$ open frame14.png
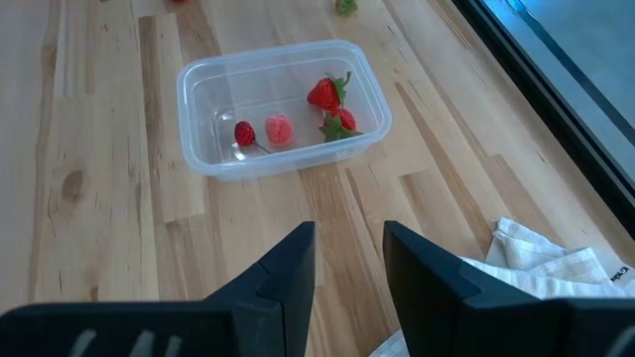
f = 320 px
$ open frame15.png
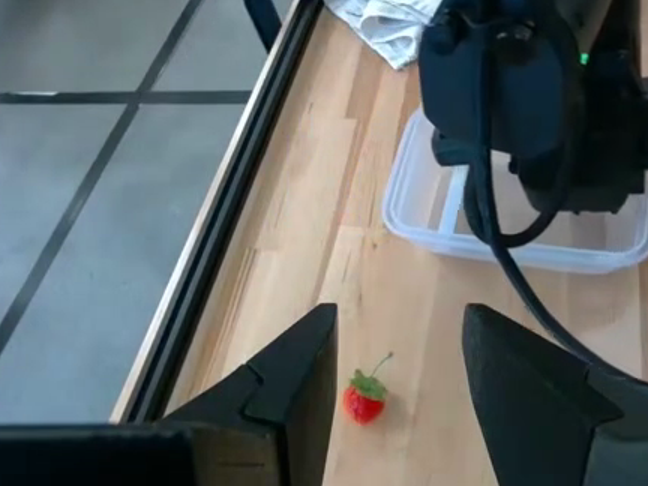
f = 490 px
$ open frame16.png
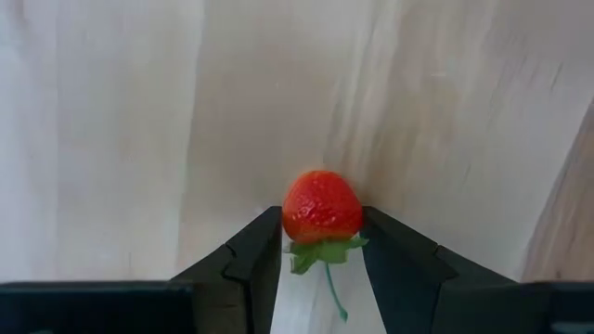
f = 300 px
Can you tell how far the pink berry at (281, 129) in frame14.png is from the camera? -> 12.2 inches
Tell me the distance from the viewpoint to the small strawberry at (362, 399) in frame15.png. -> 12.3 inches
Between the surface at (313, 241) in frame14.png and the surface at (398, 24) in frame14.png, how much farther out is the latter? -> 12.8 inches
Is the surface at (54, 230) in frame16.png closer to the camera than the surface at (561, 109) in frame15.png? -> Yes
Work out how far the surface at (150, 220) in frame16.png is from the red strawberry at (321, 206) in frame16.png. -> 2.5 inches
